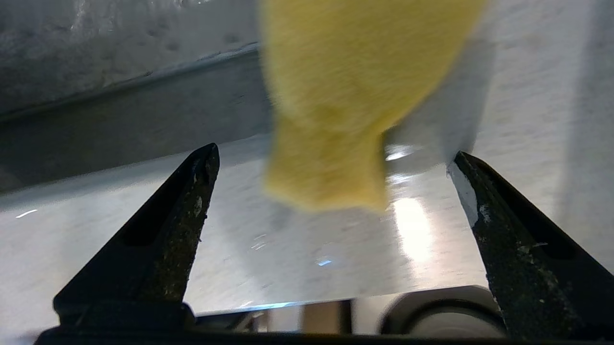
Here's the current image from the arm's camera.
**What's the length of the vector from pixel x=595, y=29 to pixel x=40, y=232, in centimetres? Number only.**
26.9

**How far into the scene is pixel x=595, y=29, counting from the camera, in centimetres? Number only.**
10.5

**Which is nearer to the camera, would you say: pixel x=354, y=277 or pixel x=587, y=130?**
pixel x=587, y=130

